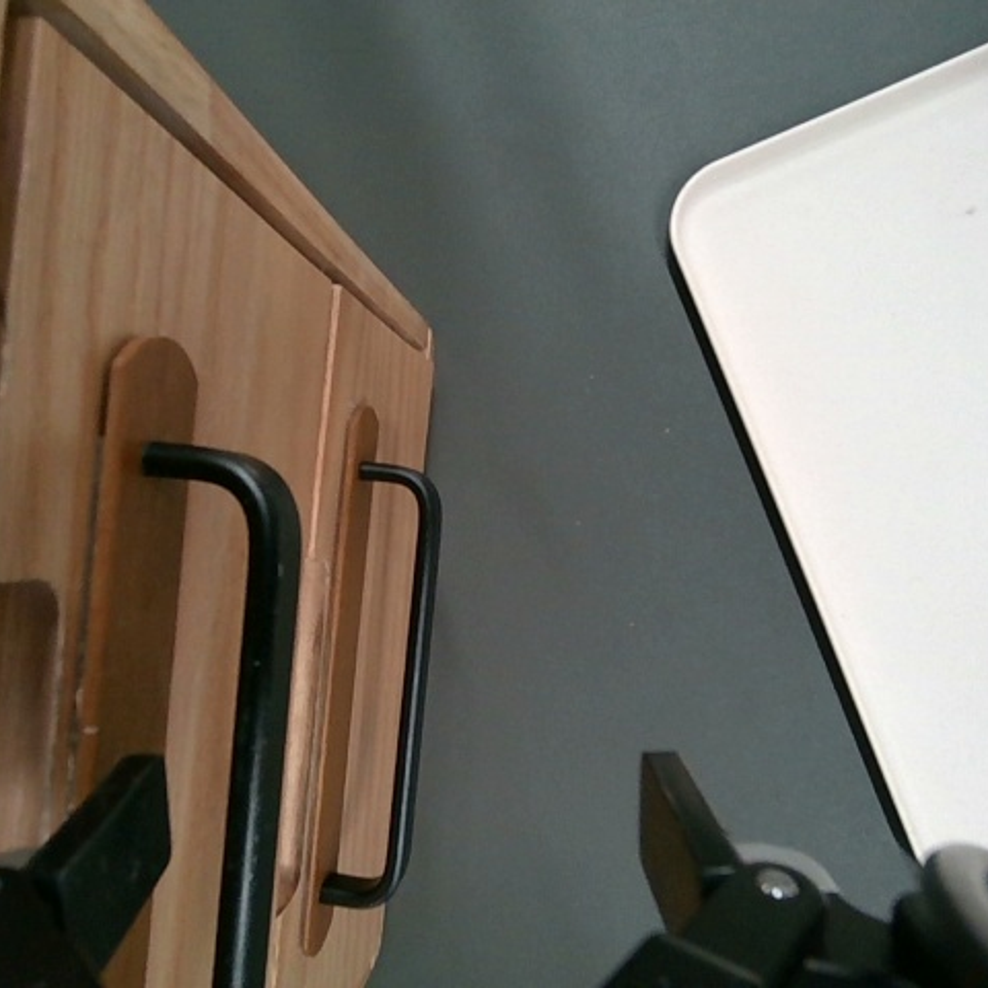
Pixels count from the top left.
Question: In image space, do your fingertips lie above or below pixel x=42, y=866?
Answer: In the image, the fingertips are above pixel x=42, y=866.

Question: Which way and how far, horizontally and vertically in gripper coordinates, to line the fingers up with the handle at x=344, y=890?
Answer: It's 3.0 centimeters to the left and 11.5 centimeters down.

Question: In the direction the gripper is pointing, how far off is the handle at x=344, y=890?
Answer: Approximately 13.2 centimeters.

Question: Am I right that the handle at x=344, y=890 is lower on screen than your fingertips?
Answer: Yes.

